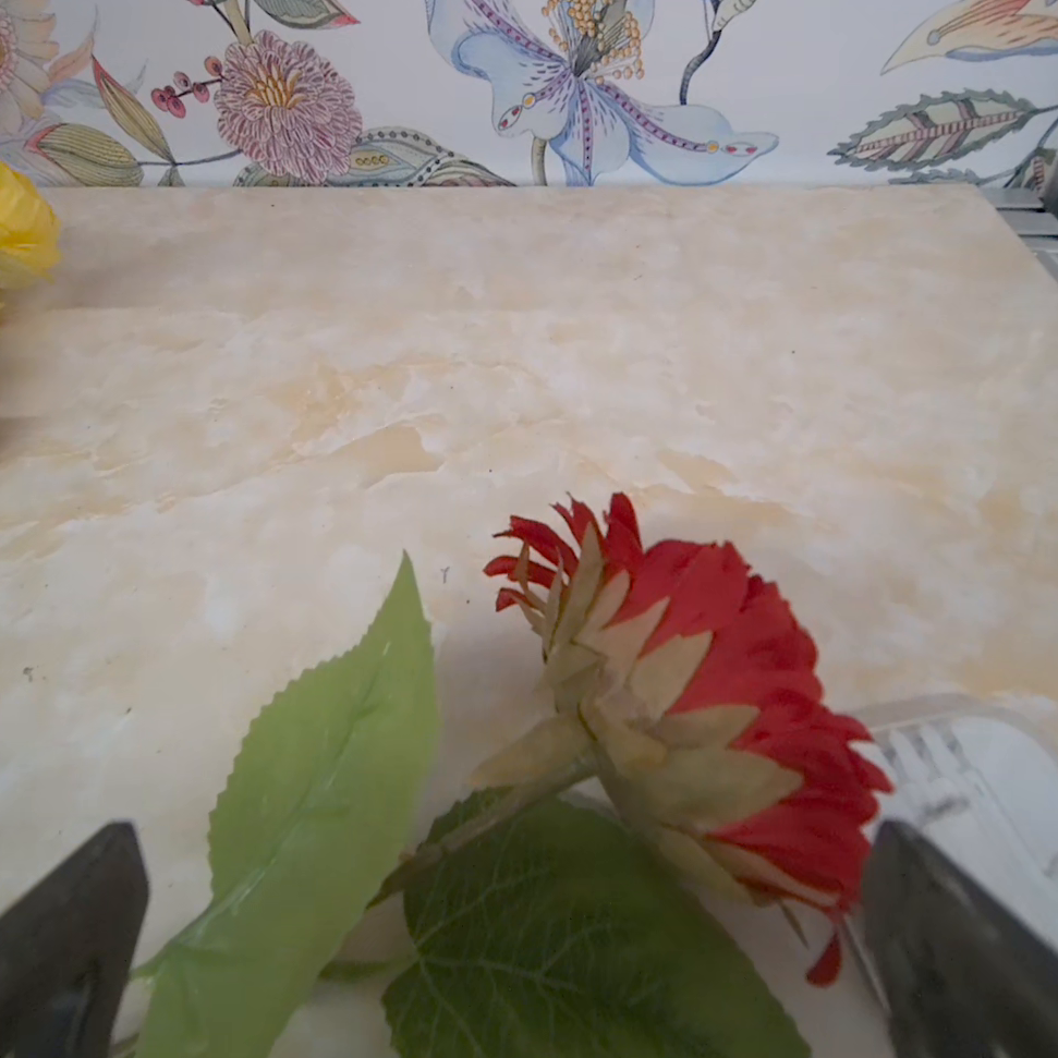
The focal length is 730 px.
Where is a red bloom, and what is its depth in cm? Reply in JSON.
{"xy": [673, 642], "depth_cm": 13.8}
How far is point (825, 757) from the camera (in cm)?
12.9
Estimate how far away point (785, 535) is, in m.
0.240
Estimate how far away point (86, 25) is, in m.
0.424
